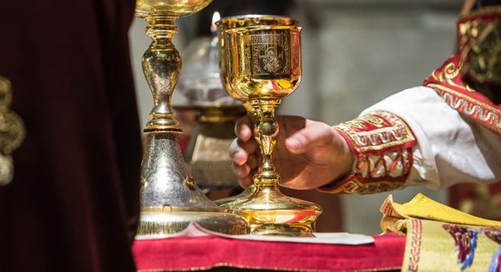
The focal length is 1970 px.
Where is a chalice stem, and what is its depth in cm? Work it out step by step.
Pixel: (161, 69)
Edges: (160, 10), (162, 131)
Apparent size = sqrt((162 - 160)^2 + (131 - 10)^2) = 121 px
Real size: about 12.5 cm
Distance = focal length * real size / apparent size = 1970 * 12.5 / 121 = 203.5 cm
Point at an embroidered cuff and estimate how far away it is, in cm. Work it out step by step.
Pixel: (376, 154)
Edges: (354, 193), (396, 115)
Apparent size = sqrt((396 - 354)^2 + (193 - 115)^2) = 89 px
Real size: about 10.6 cm
Distance = focal length * real size / apparent size = 1970 * 10.6 / 89 = 234.6 cm
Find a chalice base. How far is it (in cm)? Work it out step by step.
Pixel: (183, 219)
Edges: (139, 221), (246, 223)
Apparent size = sqrt((246 - 139)^2 + (223 - 221)^2) = 107 px
Real size: about 10.6 cm
Distance = focal length * real size / apparent size = 1970 * 10.6 / 107 = 195.2 cm
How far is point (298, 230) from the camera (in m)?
2.04
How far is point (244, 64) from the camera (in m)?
2.06
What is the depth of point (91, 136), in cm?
163.6
